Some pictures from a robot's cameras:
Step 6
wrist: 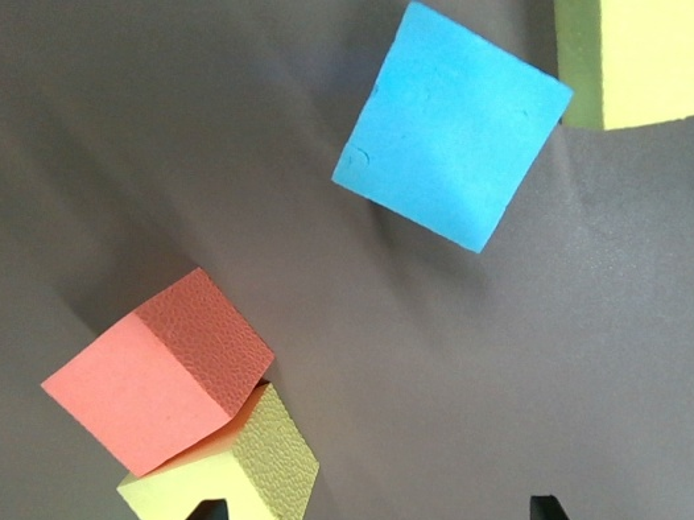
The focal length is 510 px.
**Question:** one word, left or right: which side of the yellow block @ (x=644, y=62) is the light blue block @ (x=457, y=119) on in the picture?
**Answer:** Left.

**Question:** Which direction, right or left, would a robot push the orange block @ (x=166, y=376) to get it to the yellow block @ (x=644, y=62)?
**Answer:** Right.

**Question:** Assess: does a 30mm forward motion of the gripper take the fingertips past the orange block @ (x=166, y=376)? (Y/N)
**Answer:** N.

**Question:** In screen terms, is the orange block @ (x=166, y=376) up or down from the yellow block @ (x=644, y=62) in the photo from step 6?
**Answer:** Down.

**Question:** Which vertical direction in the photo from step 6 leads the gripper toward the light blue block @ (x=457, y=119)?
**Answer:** Up.

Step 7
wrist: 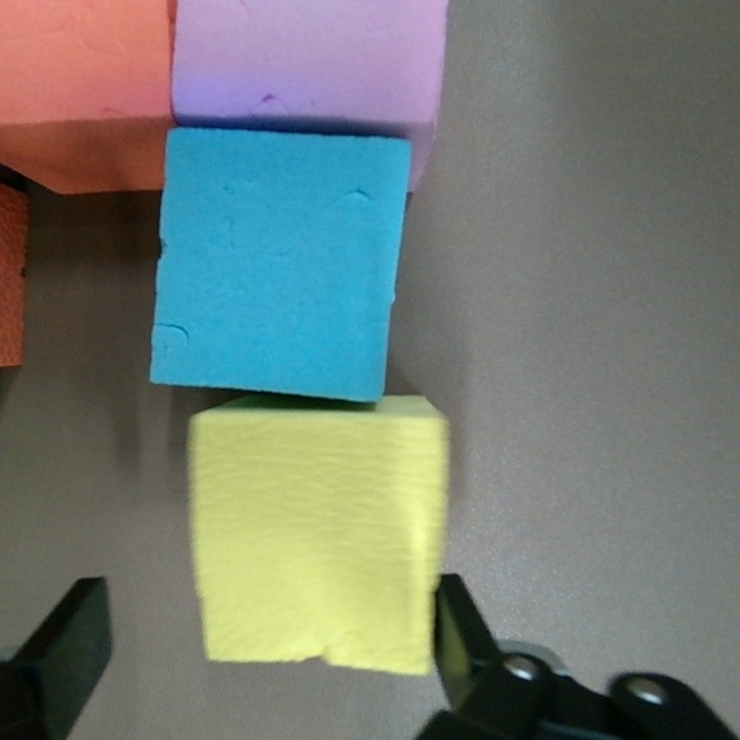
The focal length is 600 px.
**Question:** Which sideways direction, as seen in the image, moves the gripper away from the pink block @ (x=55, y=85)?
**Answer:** Right.

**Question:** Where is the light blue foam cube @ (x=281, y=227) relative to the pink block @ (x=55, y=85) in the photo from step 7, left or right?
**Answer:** Right.

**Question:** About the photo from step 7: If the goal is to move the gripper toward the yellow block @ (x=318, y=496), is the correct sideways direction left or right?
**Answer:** Right.

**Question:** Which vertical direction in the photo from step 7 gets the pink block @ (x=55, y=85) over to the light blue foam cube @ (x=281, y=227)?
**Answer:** Down.

